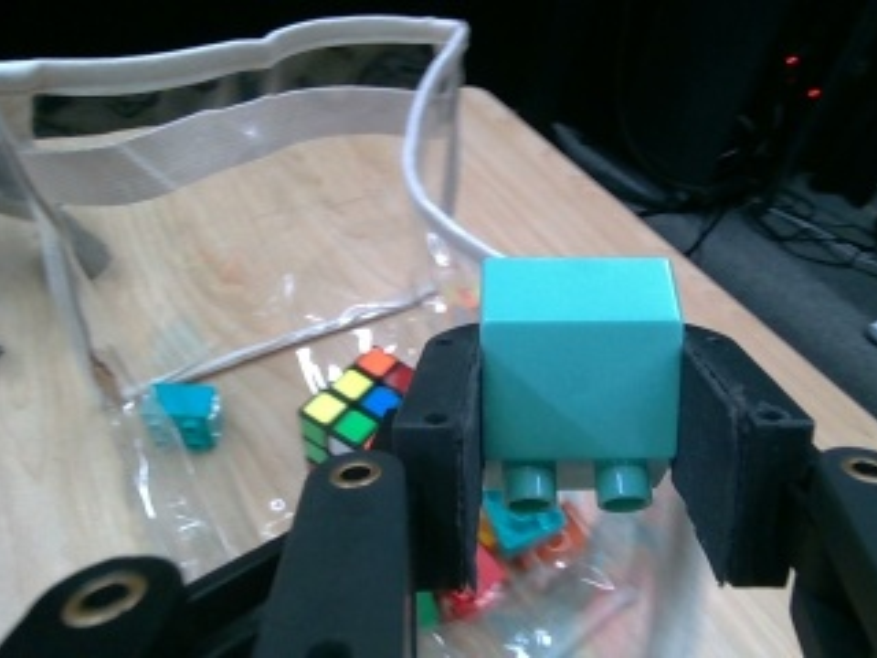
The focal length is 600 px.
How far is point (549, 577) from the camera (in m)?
0.297
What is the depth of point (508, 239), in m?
0.502
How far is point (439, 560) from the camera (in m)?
0.074
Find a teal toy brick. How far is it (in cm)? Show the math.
Position in the image: (579, 333)
Edges: (581, 259), (581, 486)
Apparent size = 486 - 259 = 227 px
Real size ≈ 3.7 cm
Distance from the camera = focal length · real size / apparent size = 600 · 3.7 / 227 = 9.8 cm
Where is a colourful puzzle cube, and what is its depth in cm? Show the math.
Position in the image: (343, 412)
Edges: (305, 451), (408, 365)
Apparent size = √((408 - 305)² + (451 - 365)²) = 134 px
Real size ≈ 6.7 cm
Distance from the camera = focal length · real size / apparent size = 600 · 6.7 / 134 = 30.0 cm
